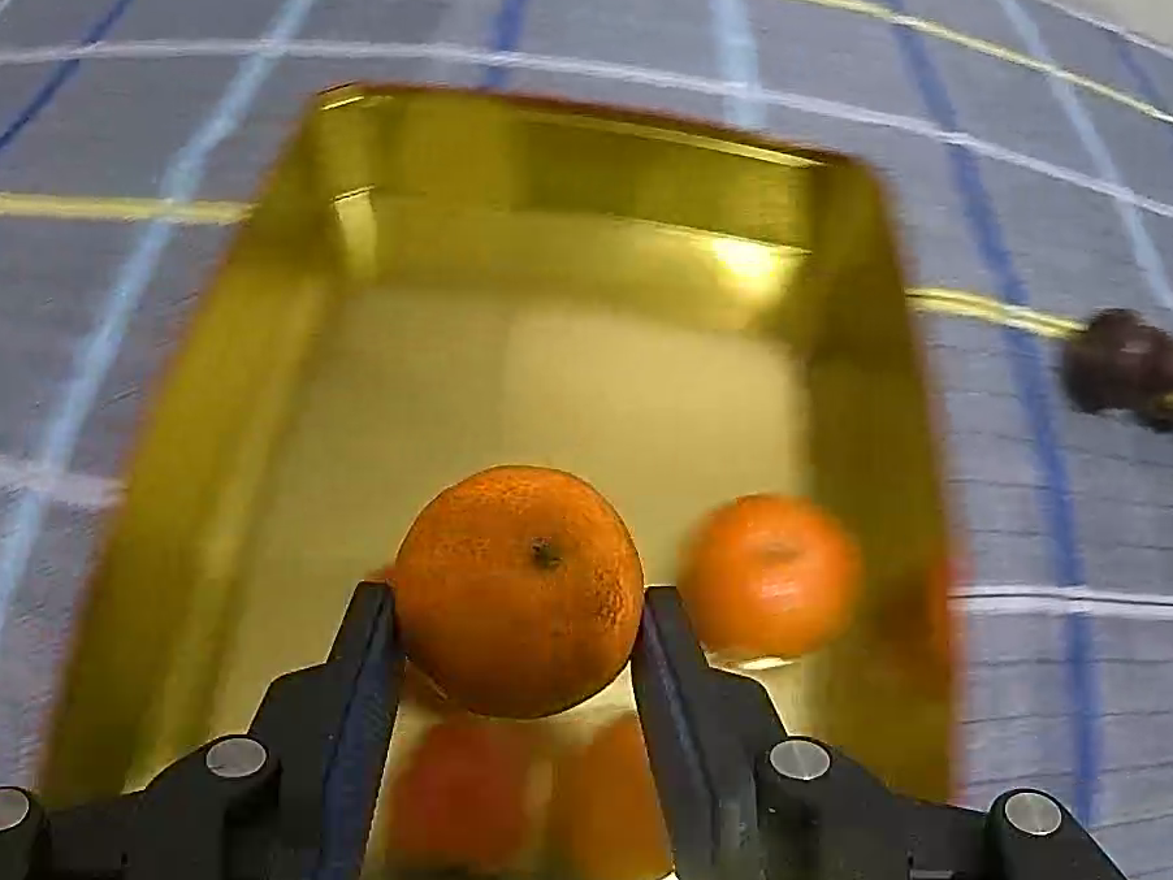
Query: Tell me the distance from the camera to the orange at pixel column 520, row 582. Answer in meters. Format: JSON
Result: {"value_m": 0.105}
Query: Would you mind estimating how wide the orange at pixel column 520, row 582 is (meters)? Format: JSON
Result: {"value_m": 0.035}
